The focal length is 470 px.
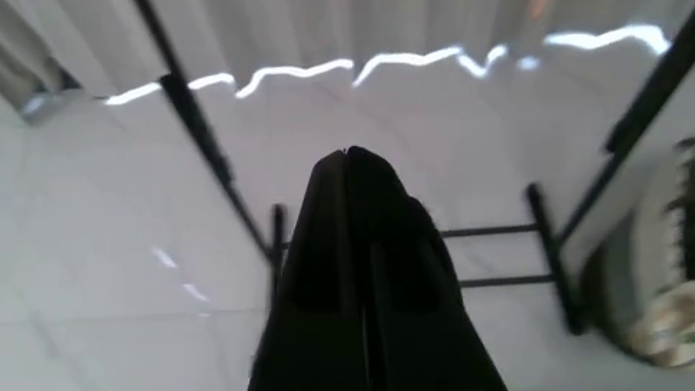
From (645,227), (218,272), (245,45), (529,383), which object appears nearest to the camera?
(645,227)

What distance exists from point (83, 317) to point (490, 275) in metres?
1.099

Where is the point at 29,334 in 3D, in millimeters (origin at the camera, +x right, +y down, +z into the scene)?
(-871, 383, 1210)

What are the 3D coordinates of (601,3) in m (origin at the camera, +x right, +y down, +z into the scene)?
(0.756, -0.576, 1.429)

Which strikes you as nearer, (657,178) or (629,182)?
(657,178)

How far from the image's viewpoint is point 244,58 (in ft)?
5.040

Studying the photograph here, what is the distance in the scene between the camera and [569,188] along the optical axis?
1.353 meters

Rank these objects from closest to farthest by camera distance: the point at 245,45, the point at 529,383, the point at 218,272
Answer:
the point at 529,383, the point at 218,272, the point at 245,45

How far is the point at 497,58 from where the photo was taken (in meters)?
1.583

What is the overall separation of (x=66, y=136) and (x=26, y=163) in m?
0.160

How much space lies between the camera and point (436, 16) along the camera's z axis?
143.2cm

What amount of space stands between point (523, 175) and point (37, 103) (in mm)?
1707

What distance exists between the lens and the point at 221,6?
1.347m

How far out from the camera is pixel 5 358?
1.177 meters

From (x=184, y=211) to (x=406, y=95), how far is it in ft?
2.637

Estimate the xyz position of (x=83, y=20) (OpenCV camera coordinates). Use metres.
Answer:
(-0.828, -0.550, 1.374)

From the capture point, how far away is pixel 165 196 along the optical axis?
4.645ft

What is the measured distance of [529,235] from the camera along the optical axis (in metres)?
1.285

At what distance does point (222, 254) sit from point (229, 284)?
3.76 inches

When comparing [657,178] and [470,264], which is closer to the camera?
[657,178]

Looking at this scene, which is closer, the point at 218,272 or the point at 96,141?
the point at 218,272

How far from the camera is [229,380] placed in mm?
1133

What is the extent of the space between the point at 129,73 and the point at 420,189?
108.8 cm
